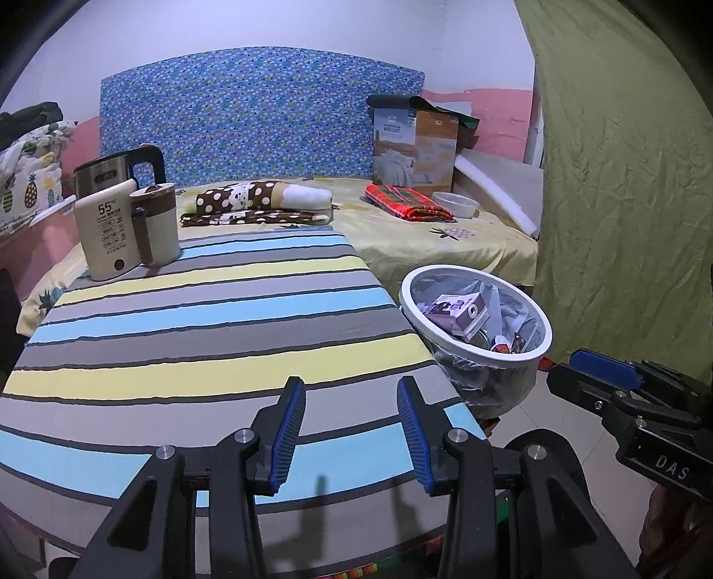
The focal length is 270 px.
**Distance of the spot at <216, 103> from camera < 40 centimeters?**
No.

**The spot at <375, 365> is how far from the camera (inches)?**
10.3 inches.

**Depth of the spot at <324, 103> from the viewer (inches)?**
47.0 inches.

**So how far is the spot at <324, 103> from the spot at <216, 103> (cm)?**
59.7 centimeters.

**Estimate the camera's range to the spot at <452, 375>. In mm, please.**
305 millimeters.

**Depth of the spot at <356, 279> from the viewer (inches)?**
15.7 inches.

